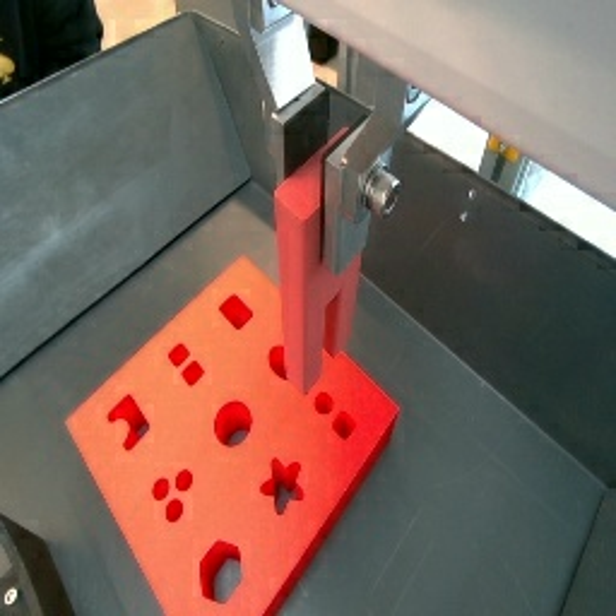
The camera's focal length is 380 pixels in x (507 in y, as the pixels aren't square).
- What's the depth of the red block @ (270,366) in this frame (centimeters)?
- 39.6 cm
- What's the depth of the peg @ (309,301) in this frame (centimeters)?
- 15.6 cm
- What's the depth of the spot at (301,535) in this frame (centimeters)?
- 30.6 cm
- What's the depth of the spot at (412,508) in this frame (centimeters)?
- 36.0 cm
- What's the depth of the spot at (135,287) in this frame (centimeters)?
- 50.3 cm
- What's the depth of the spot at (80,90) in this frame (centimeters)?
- 48.5 cm
